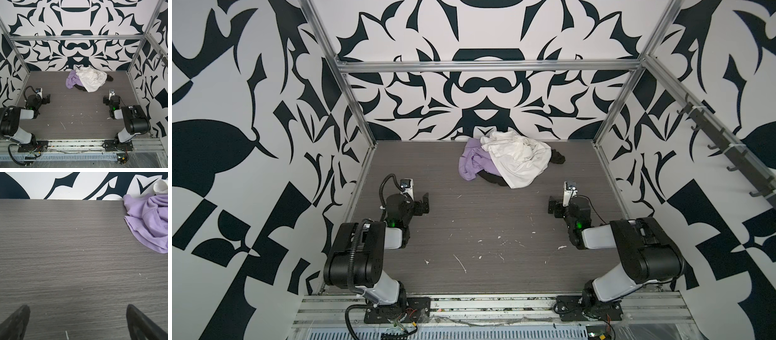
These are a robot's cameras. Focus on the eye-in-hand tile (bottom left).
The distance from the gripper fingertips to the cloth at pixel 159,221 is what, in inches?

11.2

